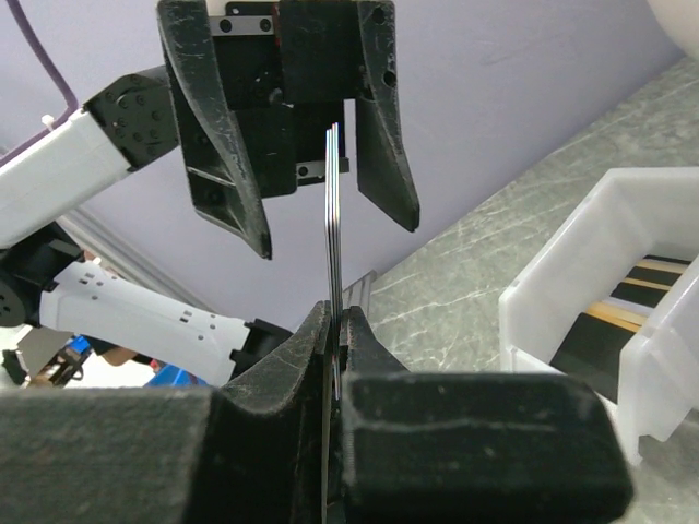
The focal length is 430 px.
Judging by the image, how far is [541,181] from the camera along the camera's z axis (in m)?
0.559

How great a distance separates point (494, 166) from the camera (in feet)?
2.057

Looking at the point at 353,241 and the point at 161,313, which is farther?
the point at 353,241

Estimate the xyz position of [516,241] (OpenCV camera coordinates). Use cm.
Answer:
(18.8, -2.0, 50.8)

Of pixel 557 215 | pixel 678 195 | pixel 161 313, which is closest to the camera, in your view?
pixel 678 195

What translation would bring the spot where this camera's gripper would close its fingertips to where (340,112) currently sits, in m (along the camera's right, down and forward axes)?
(-0.007, -0.100, 0.095)

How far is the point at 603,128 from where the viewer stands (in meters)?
0.537

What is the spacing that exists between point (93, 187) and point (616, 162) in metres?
0.518

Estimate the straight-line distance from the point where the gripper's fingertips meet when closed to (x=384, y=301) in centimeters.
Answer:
49.4

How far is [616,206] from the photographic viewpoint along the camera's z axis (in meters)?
0.338

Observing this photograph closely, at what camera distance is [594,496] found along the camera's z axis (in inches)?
1.12

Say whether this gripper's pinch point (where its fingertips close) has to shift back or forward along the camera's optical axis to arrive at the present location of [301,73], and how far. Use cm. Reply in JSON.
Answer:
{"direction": "forward", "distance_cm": 7.2}

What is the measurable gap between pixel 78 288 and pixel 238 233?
30.3 centimetres

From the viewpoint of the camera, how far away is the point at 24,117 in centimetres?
65.7

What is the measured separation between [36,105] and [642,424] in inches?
32.86

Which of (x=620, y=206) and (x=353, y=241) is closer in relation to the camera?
(x=620, y=206)

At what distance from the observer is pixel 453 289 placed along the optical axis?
53.3 centimetres

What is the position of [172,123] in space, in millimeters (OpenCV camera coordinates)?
(-130, -94, 298)

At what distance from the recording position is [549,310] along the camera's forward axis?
33.7cm

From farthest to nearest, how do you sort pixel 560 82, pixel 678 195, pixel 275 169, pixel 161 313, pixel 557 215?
pixel 560 82
pixel 557 215
pixel 161 313
pixel 678 195
pixel 275 169

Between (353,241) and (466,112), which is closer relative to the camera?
(466,112)

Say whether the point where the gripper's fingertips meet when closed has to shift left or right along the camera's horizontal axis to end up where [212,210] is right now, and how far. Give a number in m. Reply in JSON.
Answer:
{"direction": "left", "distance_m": 0.072}

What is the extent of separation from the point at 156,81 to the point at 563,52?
1.626ft

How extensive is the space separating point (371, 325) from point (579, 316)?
32.4 centimetres

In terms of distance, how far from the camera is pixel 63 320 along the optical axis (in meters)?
0.417

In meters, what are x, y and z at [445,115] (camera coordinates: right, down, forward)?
(0.122, -0.200, 0.597)

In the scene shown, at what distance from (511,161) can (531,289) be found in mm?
348
